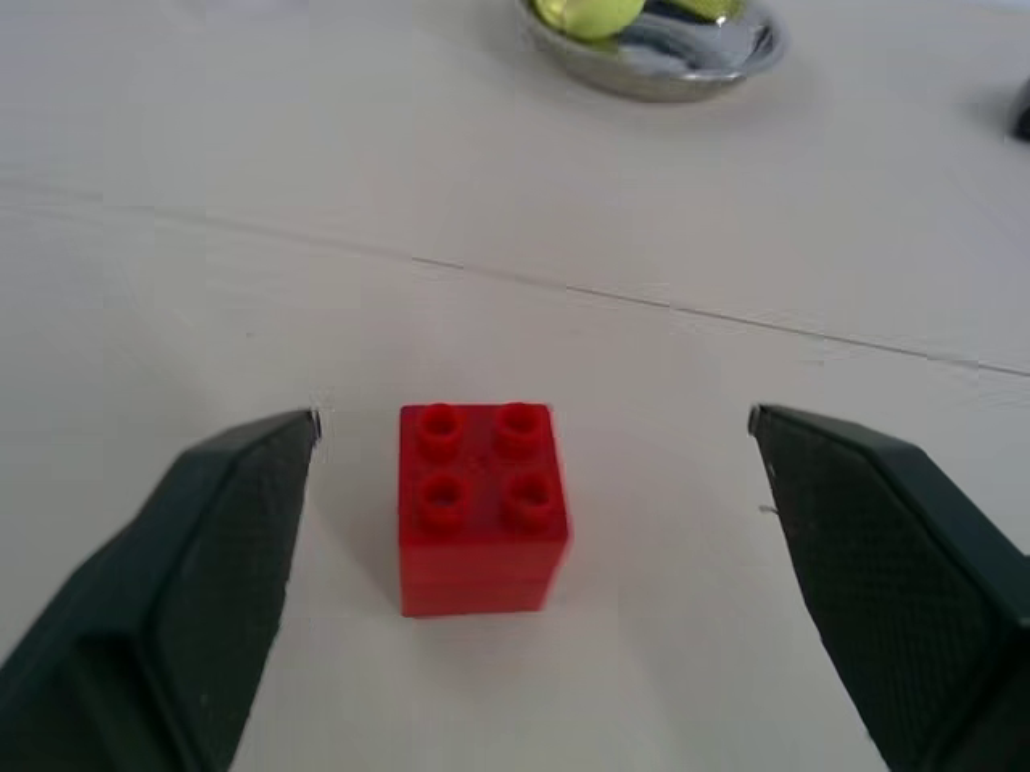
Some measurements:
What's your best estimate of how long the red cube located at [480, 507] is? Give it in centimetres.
4.7
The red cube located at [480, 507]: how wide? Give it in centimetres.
3.4
